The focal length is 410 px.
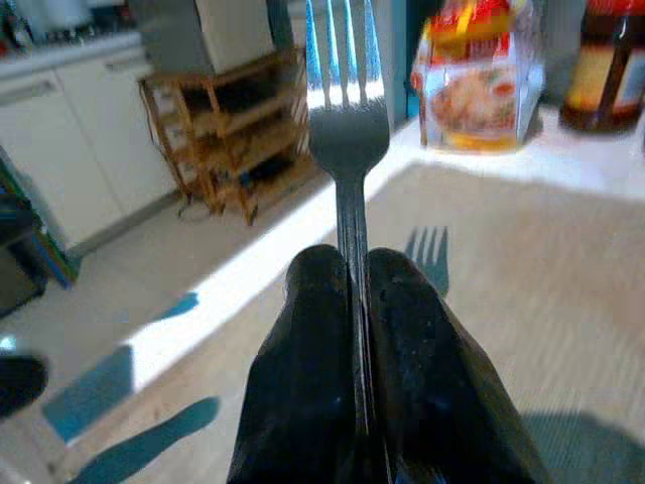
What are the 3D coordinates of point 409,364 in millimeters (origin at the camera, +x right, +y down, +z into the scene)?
(13, 19, 60)

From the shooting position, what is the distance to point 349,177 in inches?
4.54

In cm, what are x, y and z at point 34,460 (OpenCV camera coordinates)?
(-12.4, 9.6, 17.5)

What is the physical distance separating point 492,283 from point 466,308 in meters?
0.025

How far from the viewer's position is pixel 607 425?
0.156 m

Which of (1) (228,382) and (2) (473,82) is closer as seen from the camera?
(1) (228,382)

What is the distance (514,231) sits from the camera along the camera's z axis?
26.0 cm

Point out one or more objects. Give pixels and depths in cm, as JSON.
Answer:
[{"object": "metal fork", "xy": [348, 151], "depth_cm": 11.8}]

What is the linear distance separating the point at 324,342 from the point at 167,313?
0.205 metres

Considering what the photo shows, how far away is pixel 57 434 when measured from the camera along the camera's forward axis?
0.184 meters

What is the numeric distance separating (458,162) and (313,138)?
0.253 meters

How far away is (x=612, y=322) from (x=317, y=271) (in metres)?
0.179

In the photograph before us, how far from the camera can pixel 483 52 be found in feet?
1.016

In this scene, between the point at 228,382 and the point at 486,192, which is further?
the point at 486,192

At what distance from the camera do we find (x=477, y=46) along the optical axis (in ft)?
1.016

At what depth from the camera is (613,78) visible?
1.001ft

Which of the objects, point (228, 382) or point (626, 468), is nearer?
point (626, 468)

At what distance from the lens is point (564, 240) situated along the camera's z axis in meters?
0.246
